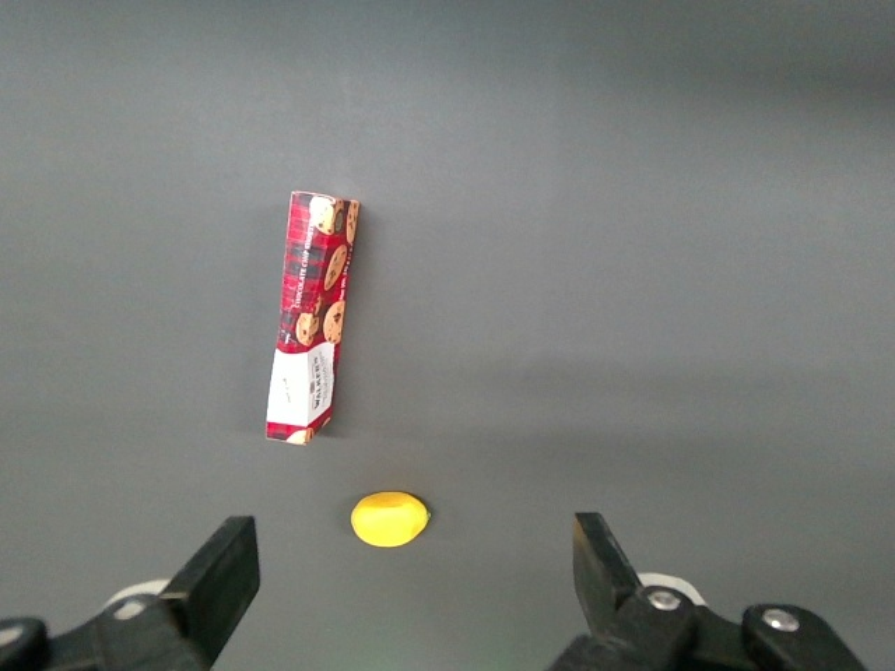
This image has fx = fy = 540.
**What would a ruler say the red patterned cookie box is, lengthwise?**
9.0 inches

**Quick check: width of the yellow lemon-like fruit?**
2.3 inches

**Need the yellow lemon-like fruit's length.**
3.2 inches

